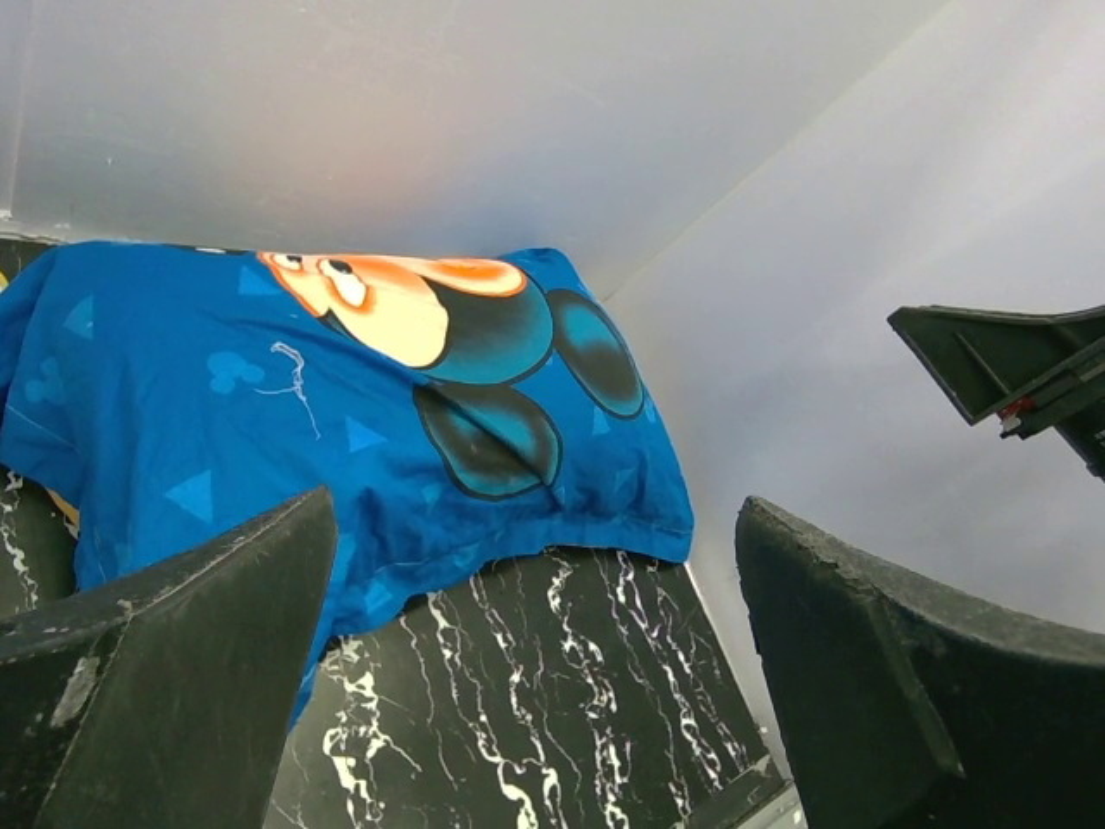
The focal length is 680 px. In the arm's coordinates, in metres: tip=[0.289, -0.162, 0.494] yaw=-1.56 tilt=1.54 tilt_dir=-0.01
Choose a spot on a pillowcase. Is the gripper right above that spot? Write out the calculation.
Pillowcase: at (346, 398)
Going straight down, the gripper lands at: (110, 791)
Offset right in the image ≈ 0.042 m
Offset up in the image ≈ 0.249 m
Image right, in the arm's axes = (cos(yaw), sin(yaw)) = (cos(-1.56), sin(-1.56)) = (0.011, -1.000)
Image up, in the arm's axes = (-sin(yaw), cos(yaw)) = (1.000, 0.011)
Move = offset right × image right + offset up × image up = 0.042 × (0.011, -1.000) + 0.249 × (1.000, 0.011) = (0.249, -0.039) m
Target = tip + move = (0.289, -0.162) + (0.249, -0.039) = (0.538, -0.201) m
Distance to move = √(0.249² + (-0.039)²) = 0.252 m
Lined up (within 0.02 m)? 0.252 ≥ 0.02, so no
